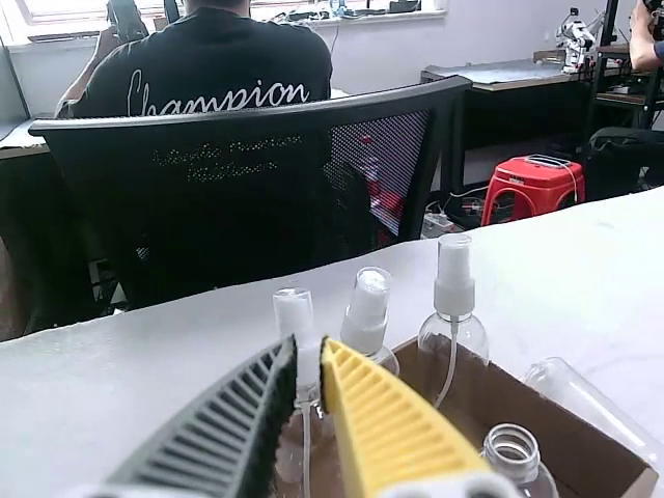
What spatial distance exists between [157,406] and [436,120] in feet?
1.436

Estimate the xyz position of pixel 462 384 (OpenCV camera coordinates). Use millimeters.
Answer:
(86, 90, 312)

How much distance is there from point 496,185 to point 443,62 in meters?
1.016

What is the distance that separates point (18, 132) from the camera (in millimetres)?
1671

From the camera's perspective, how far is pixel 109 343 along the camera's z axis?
0.470m

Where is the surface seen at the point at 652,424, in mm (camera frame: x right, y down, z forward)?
(222, 122, 324)

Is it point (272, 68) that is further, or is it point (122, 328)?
point (272, 68)

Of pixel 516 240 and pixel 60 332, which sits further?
pixel 516 240

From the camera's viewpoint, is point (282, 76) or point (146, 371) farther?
point (282, 76)

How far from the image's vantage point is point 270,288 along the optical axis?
1.754ft

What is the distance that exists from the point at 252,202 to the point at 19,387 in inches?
12.27

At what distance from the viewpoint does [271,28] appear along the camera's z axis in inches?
30.66

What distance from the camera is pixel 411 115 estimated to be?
1.855ft

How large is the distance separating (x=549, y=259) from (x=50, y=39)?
2.271 m

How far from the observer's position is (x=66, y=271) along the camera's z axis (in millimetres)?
1661

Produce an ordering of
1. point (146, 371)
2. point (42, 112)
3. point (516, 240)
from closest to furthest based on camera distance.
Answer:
point (146, 371)
point (516, 240)
point (42, 112)

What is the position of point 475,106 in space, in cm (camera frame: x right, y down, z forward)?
(66.8, -67.4, 220.1)

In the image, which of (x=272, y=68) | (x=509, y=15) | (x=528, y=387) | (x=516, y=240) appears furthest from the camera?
(x=509, y=15)

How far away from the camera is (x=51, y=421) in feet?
1.255

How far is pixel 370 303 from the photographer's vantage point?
0.221m

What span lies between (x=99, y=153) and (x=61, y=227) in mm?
1376

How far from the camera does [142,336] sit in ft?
1.560

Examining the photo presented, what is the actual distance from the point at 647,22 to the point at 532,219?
1.572m
